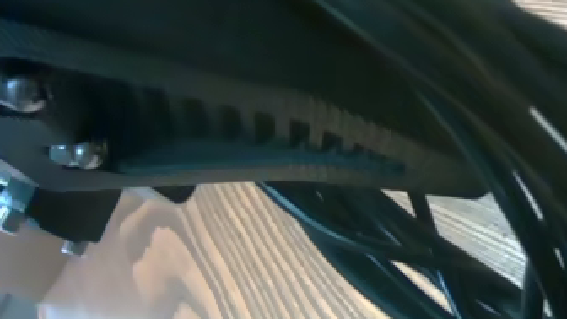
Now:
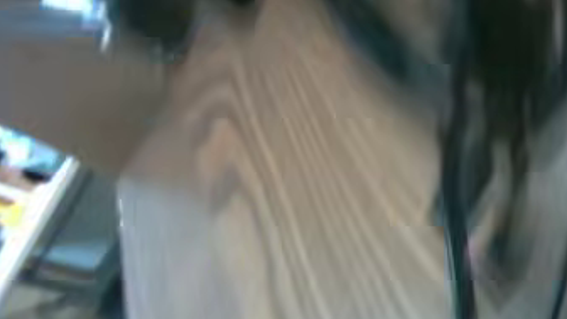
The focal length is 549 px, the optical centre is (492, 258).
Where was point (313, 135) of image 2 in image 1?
[268, 235]
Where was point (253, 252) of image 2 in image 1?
out of view
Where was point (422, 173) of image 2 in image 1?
hidden
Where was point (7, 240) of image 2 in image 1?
out of view
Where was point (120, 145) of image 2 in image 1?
[44, 266]
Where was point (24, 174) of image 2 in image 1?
out of view
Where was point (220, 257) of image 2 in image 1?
out of view
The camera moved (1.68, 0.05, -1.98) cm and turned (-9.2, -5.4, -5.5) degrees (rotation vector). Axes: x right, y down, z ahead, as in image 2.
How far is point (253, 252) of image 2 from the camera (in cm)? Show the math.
Same point in image 1: out of view, so can't triangulate
Depth by eye: about 36.5 cm
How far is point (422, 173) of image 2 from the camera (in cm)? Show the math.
Same point in image 1: hidden, so can't triangulate
Depth by eye: about 27.3 cm
